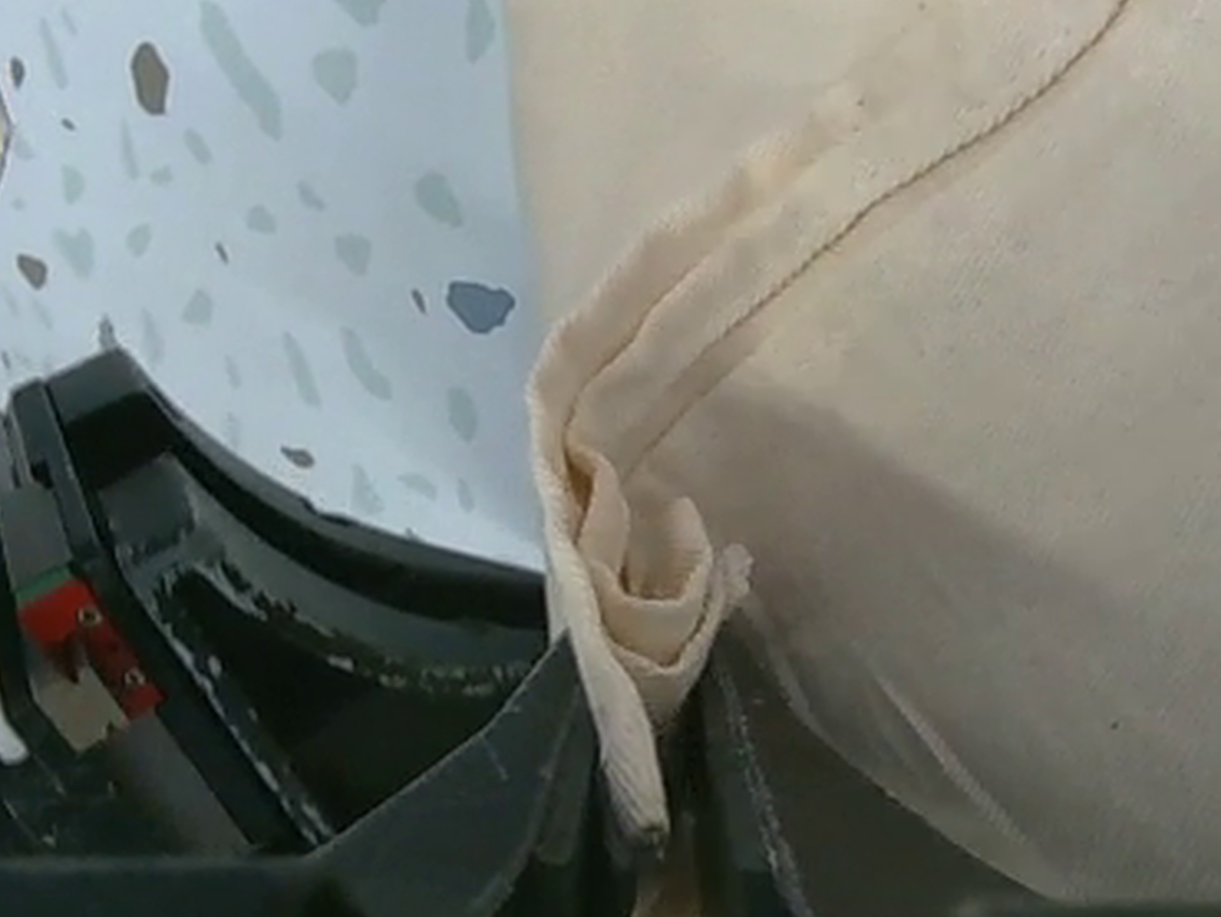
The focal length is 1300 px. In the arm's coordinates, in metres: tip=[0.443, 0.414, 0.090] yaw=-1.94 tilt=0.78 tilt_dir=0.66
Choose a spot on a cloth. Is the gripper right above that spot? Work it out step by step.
Cloth: pixel (1110, 136)
Going straight down, the gripper lands at: (733, 595)
Offset right in the image: about 0.031 m
Offset up in the image: about 0.058 m
Image right, in the arm's axes = (cos(yaw), sin(yaw)) = (cos(-1.94), sin(-1.94)) = (-0.361, -0.933)
Image up, in the arm's axes = (-sin(yaw), cos(yaw)) = (0.933, -0.361)
Move = offset right * image right + offset up * image up = 0.031 * (-0.361, -0.933) + 0.058 * (0.933, -0.361) = (0.043, -0.050) m
New position = tip + move = (0.443, 0.414) + (0.043, -0.050) = (0.486, 0.364) m
Length of the move = sqrt(0.043^2 + (-0.050)^2) = 0.066 m
Lined up (within 0.02 m)? 0.066 >= 0.02, so no
